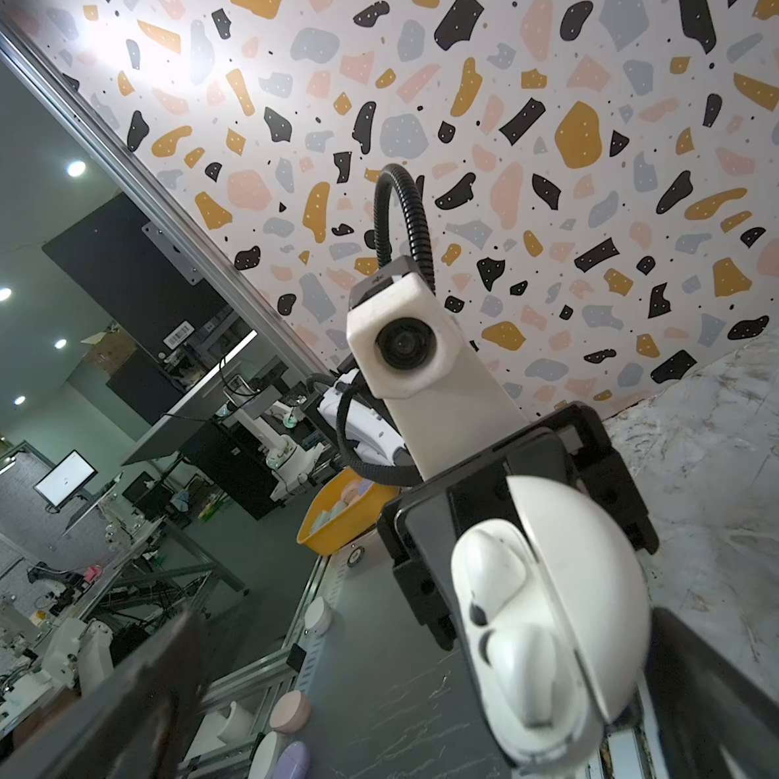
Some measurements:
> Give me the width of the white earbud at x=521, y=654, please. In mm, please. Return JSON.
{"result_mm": 11}
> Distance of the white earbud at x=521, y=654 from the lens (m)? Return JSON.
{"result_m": 0.083}
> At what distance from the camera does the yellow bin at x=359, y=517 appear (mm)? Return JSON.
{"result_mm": 828}
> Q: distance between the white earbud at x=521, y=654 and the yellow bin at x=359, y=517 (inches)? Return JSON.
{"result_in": 30.7}
